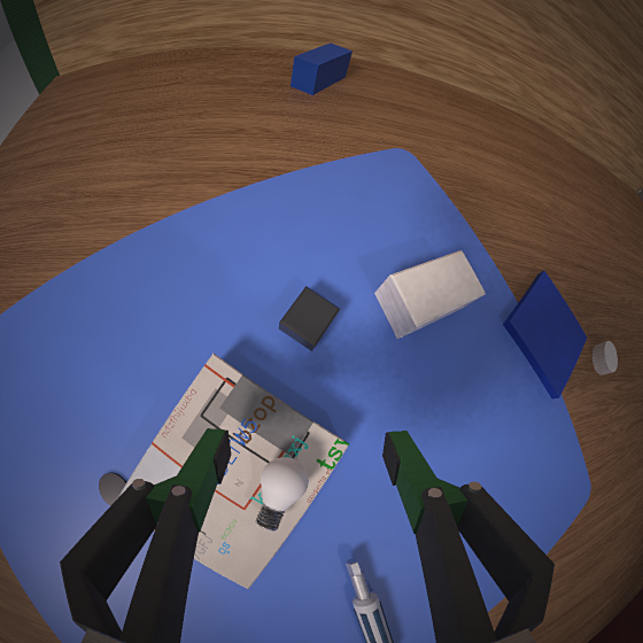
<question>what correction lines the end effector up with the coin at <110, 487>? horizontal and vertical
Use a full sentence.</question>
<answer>For the TCP to aim directly at the coin at <110, 487>, the required in-plane correction is 12.4 cm left and 5.1 cm down.</answer>
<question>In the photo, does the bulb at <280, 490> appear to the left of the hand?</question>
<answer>Yep</answer>
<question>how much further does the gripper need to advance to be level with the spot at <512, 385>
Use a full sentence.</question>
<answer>Along the gripper's pointing direction, the spot at <512, 385> lies ahead of the fingertips by 7.4 cm.</answer>
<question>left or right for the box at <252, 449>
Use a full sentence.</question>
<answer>The side of the gripper that the box at <252, 449> is on is the left.</answer>
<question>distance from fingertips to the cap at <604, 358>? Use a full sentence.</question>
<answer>The straight-line distance between the gripper tips and the cap at <604, 358> is 31.1 cm.</answer>
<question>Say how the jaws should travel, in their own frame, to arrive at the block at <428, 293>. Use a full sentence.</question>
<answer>The three-part move needed to put the fingertips on the block at <428, 293> is 7.4 cm right, 5.8 cm up and 6.4 cm forward.</answer>
